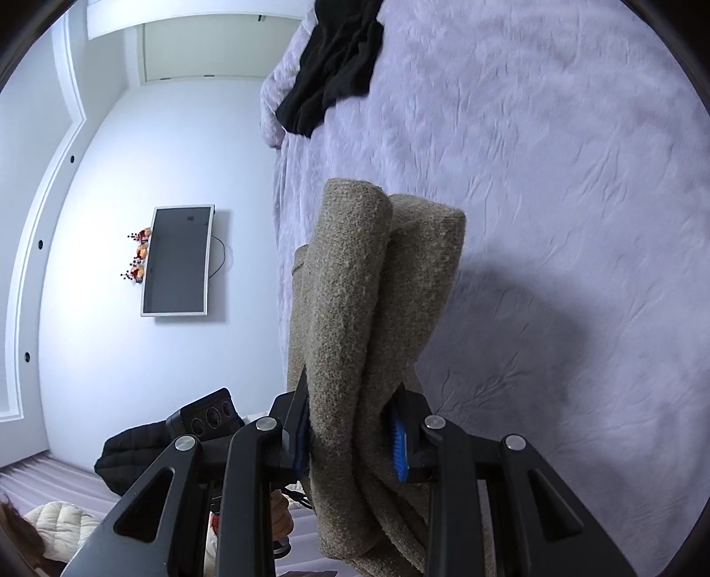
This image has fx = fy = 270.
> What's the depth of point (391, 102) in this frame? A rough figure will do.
About 26 cm.
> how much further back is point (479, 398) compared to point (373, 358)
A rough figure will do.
Close to 8 cm.
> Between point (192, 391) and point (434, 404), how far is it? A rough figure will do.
Straight line: 150 cm.
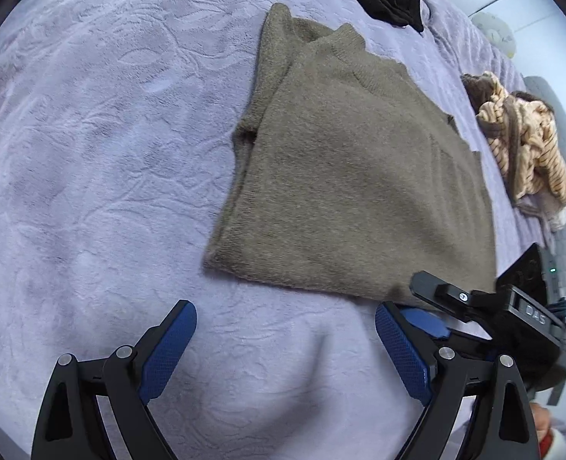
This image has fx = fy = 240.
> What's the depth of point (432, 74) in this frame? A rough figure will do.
About 32 cm.
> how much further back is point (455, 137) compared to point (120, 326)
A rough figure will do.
Close to 19 cm.
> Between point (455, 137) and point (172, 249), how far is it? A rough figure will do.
Straight line: 40 cm.
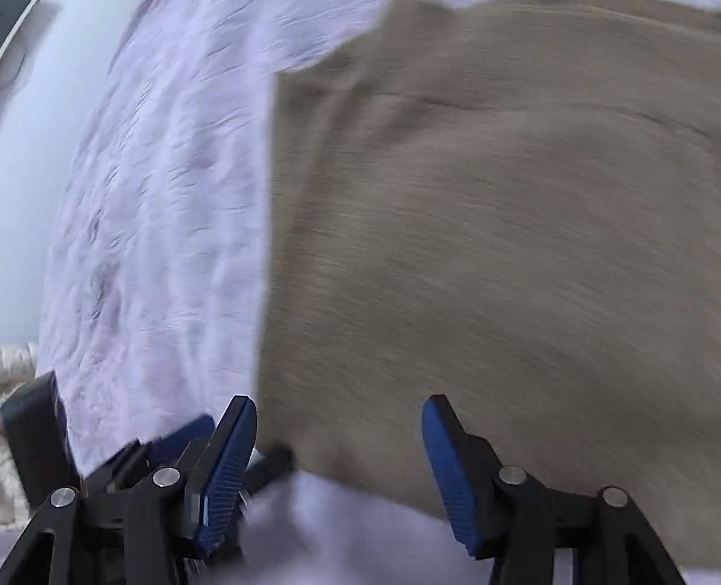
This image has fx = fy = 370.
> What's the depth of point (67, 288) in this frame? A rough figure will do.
About 39 cm.
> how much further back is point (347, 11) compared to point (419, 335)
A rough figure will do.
Close to 6 cm.
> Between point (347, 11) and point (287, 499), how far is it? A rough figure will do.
Straight line: 33 cm.
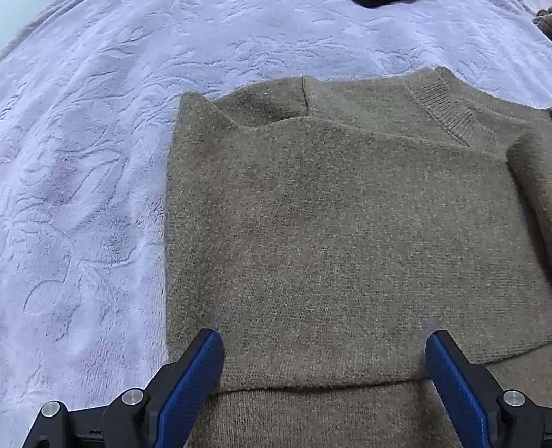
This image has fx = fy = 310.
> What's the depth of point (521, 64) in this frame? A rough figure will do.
About 25 cm.
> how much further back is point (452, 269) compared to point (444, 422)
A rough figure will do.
Close to 3 cm.
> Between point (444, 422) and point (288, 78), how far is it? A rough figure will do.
Straight line: 22 cm.
